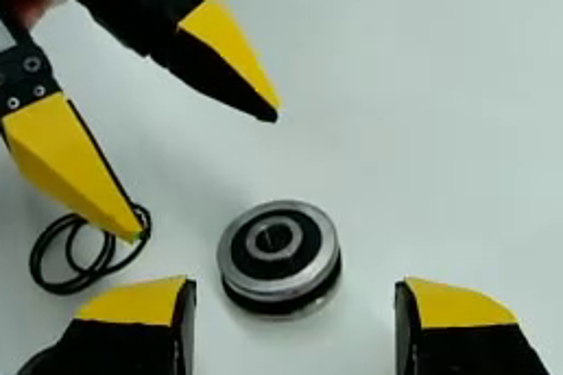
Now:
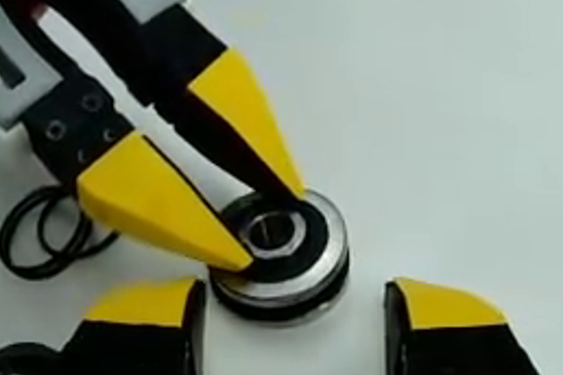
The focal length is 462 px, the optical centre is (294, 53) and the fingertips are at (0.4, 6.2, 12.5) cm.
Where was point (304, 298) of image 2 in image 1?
[299, 293]
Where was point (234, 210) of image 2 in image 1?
[245, 219]
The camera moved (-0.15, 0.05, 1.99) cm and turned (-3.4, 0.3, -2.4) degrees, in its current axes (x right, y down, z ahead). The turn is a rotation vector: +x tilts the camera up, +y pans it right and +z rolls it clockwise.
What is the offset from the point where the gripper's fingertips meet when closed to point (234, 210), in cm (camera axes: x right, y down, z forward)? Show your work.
In image 1: (245, 219)
Lens distortion: too large to triangulate
Depth ≈ 13.3 cm
Right of the camera ≈ -1.8 cm
Down from the camera ≈ 4.7 cm
From the fingertips = (right, down, depth) − fingertips = (-1.8, 4.7, 13.3) − (0.4, 6.2, 12.5) = (-2.2, -1.5, 0.8) cm
Would the fingertips close on that exact spot? maybe
